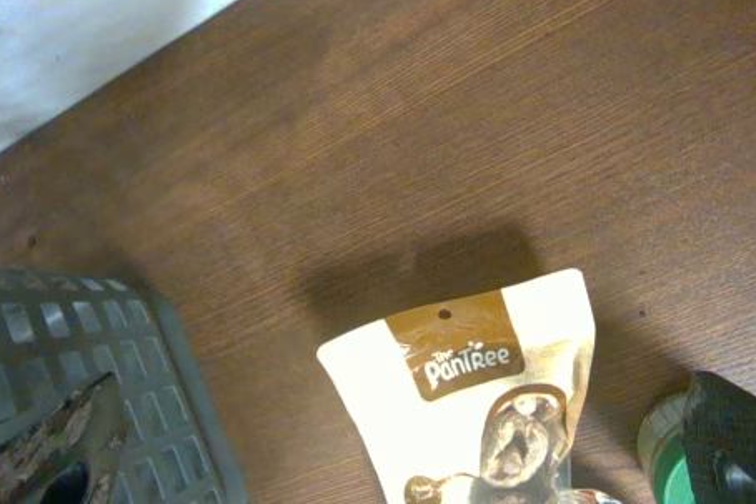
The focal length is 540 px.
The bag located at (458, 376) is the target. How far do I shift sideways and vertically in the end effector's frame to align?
2.9 cm to the right, then 15.9 cm down
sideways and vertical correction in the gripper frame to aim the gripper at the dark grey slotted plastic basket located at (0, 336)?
20.7 cm to the left, then 10.3 cm down
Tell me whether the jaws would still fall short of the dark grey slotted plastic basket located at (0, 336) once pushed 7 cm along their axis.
yes
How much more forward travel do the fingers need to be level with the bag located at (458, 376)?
18.1 cm
